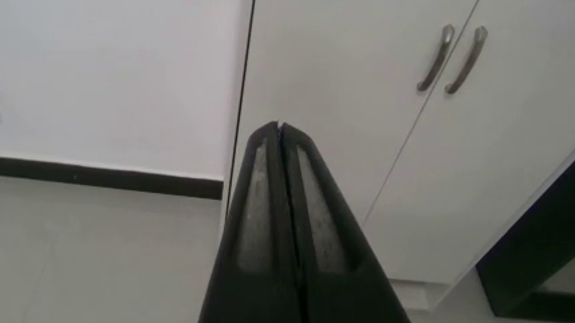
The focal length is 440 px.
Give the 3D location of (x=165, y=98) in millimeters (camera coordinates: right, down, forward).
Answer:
(-254, -131, 891)

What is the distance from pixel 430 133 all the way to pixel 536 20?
0.18 metres

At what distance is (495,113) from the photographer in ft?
1.96

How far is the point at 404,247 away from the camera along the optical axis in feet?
2.73

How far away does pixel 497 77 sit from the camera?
55.5 centimetres

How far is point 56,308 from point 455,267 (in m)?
0.80

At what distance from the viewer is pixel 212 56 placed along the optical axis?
2.698 ft

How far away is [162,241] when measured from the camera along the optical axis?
101.1 cm

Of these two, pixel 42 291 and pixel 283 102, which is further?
pixel 42 291

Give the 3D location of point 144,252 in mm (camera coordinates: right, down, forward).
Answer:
(-330, 208, 984)

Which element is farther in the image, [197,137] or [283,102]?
[197,137]

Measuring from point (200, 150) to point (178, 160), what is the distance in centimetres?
6.3

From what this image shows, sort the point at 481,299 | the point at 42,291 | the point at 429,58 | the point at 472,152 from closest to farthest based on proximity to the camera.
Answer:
1. the point at 429,58
2. the point at 472,152
3. the point at 42,291
4. the point at 481,299

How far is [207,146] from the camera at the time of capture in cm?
99.6

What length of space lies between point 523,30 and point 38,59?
80.6 centimetres

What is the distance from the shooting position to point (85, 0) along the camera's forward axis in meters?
0.73

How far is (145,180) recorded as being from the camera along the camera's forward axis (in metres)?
1.06

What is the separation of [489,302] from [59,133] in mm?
1061

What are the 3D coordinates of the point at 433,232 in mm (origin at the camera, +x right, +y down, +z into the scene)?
(251, 123, 796)

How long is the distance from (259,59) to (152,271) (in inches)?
25.20

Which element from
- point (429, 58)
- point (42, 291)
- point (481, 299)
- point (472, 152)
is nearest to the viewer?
point (429, 58)

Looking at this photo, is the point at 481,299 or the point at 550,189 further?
the point at 481,299

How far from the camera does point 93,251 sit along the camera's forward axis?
3.154 ft
